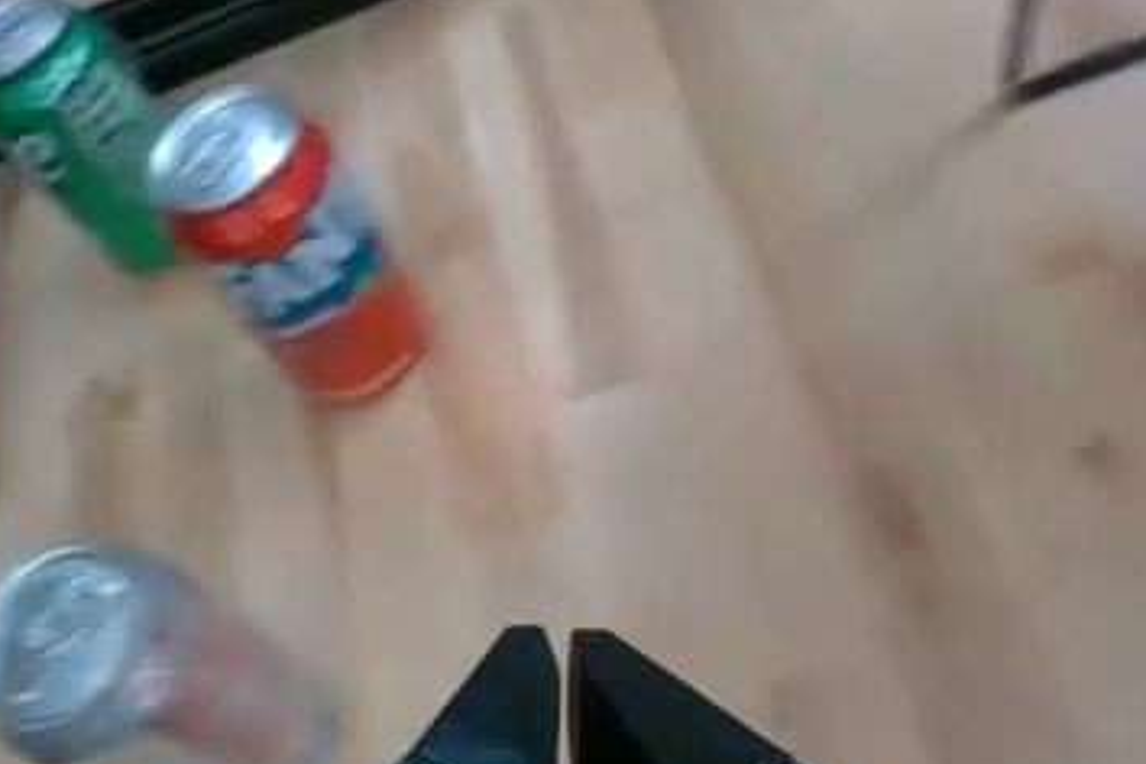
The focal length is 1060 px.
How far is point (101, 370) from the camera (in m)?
0.495
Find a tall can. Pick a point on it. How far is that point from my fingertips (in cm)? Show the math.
Where the fingertips would meet: pixel (580, 681), depth ≈ 10.9 cm
Tall can: pixel (267, 208), depth ≈ 34.0 cm
Ahead = object depth - fingertip depth = 34.0 - 10.9 = 23.1 cm
Right of the fingertips ≈ -7.9 cm
Down from the fingertips ≈ -11.3 cm
Distance = sqrt(ahead^2 + right^2 + down^2) = sqrt(23.1^2 + (-7.9)^2 + (-11.3)^2) = 26.9 cm
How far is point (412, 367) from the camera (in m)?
0.438
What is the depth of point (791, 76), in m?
0.446
